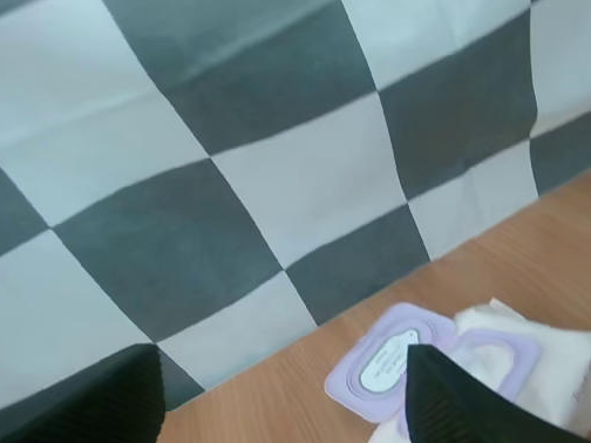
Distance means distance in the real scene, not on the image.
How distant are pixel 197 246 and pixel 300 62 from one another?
19.7 cm

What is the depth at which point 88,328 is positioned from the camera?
455mm

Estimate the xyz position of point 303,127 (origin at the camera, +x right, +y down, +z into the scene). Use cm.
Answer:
(0.7, -8.2, 40.0)

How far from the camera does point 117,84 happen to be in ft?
1.175

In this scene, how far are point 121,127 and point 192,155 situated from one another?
0.194 ft

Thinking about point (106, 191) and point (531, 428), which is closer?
point (531, 428)

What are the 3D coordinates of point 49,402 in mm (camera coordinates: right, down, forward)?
(-41, 31, 78)

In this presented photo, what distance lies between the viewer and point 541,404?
0.901 ft

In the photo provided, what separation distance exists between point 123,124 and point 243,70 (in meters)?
0.104

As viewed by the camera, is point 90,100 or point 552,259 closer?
point 90,100

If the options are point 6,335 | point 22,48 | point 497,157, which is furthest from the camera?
point 497,157

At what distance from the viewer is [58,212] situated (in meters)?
0.402

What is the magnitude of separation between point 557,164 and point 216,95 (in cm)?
39.9

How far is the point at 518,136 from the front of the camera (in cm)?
47.7

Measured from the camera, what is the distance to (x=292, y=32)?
1.175ft

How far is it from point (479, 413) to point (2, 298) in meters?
0.455

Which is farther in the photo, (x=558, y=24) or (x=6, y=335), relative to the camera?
(x=6, y=335)

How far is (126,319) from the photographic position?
1.508 ft

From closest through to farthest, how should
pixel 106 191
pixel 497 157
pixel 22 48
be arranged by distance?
pixel 22 48, pixel 106 191, pixel 497 157

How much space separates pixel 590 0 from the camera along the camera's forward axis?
1.336 ft

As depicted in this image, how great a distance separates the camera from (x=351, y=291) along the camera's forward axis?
51.8 centimetres

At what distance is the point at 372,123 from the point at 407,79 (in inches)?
1.90

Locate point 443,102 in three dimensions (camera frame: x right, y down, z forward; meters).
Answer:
(0.137, -0.110, 0.416)
